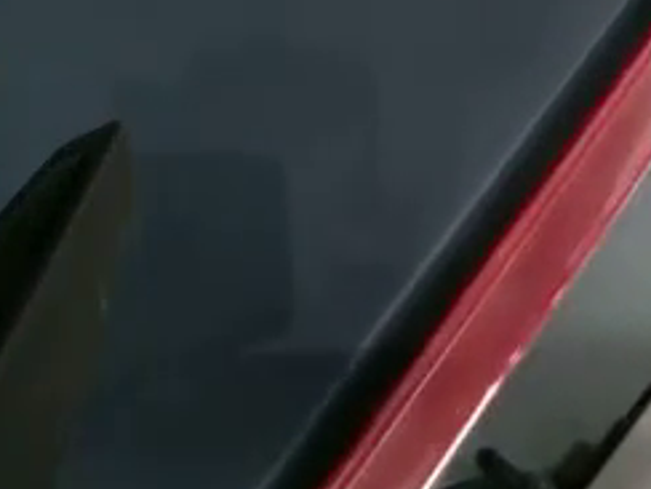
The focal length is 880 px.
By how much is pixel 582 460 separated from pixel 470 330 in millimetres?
852

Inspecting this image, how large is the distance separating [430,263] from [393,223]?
0.045 ft

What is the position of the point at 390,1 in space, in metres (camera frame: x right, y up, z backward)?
(0.018, 0.064, -0.228)

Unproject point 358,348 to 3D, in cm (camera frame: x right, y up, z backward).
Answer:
(0.8, -2.4, -20.1)

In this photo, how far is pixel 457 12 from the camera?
0.23 m

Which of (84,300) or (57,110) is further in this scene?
(57,110)

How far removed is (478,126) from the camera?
215 millimetres

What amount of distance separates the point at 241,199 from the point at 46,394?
0.402 feet

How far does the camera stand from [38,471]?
0.10m

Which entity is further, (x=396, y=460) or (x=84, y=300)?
(x=396, y=460)

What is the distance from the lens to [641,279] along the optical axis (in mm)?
1090

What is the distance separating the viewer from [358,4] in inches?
9.00

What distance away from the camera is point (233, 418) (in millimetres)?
200

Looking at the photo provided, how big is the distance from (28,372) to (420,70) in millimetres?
152

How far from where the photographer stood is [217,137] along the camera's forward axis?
22.1 cm

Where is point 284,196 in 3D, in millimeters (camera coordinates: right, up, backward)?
(-10, 12, -215)

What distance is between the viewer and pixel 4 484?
0.09 meters

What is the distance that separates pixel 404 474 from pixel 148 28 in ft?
0.43

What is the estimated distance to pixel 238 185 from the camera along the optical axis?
0.22 meters

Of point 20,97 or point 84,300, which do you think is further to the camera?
point 20,97
